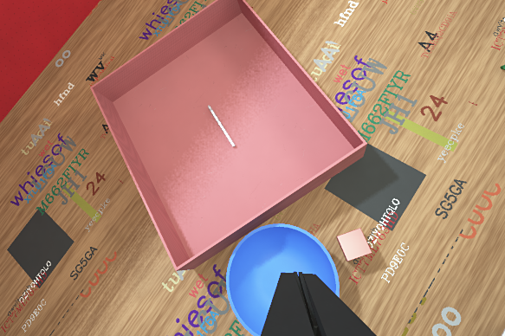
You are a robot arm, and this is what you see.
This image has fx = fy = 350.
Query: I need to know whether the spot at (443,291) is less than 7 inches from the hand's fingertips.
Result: No.
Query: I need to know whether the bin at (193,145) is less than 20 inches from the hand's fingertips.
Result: Yes.
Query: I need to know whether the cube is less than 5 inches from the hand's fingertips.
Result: No.
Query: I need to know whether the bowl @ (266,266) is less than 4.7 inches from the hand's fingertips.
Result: No.
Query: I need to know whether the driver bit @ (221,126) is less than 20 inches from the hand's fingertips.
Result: Yes.
